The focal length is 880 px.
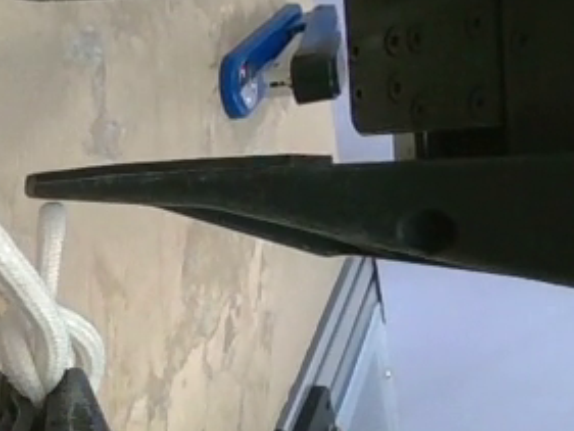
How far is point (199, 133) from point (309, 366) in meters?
0.235

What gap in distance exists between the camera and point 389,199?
15.6 cm

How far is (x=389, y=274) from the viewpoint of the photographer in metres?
0.819

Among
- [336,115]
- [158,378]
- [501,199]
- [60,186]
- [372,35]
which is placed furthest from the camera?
[336,115]

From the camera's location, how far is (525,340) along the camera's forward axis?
0.808 m

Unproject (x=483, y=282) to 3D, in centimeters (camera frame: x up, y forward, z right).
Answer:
(-5.8, 79.8, 16.0)

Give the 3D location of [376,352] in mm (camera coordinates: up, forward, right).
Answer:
(-121, 806, 74)

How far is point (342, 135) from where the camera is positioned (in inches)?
28.74

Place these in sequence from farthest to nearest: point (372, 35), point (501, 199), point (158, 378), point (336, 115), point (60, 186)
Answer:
1. point (336, 115)
2. point (158, 378)
3. point (372, 35)
4. point (60, 186)
5. point (501, 199)

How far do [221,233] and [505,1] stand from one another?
13.19 inches

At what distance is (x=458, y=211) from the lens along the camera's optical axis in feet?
0.498

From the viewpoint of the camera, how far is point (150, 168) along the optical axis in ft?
0.553

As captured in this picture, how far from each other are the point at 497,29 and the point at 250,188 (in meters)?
0.052

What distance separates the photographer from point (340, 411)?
27.22 inches

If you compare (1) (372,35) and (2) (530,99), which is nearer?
(2) (530,99)

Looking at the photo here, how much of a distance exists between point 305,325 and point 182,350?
0.207 meters

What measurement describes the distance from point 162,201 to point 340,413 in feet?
1.800

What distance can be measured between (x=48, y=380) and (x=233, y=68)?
15.37 inches

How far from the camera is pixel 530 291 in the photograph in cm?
78.9

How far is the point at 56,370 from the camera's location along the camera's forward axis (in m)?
0.123

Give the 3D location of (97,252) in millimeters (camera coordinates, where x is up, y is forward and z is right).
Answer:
(-15, 358, -79)

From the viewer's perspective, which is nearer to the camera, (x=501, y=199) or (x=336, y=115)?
(x=501, y=199)
